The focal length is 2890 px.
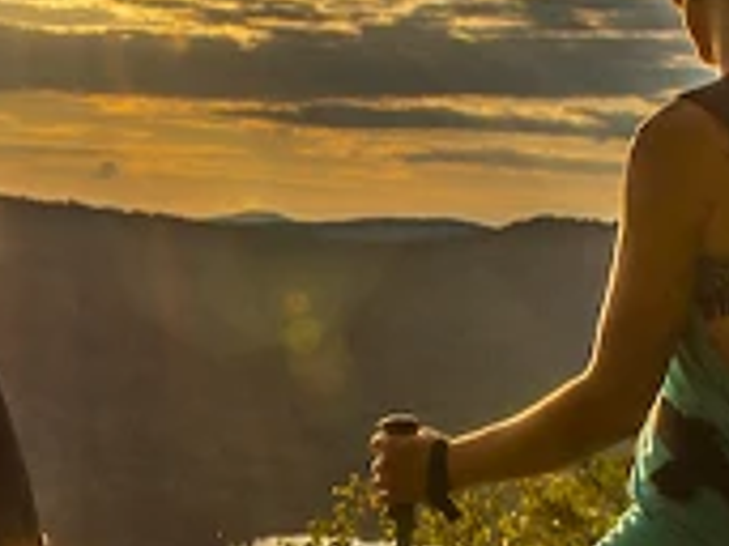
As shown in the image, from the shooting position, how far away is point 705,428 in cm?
355

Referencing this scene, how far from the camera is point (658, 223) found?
3437 mm

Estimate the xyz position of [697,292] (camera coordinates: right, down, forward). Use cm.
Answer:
(40, 2, 348)

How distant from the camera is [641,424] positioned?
362 centimetres

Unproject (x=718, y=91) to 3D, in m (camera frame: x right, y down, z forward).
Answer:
(0.43, -0.22, 3.51)

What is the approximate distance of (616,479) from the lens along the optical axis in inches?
1345

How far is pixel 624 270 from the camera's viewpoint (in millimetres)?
3463

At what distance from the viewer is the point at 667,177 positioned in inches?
135

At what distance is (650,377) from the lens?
3458mm

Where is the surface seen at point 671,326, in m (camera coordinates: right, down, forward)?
(0.36, 0.06, 3.45)

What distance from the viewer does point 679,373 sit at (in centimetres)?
358

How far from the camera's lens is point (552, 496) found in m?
34.6
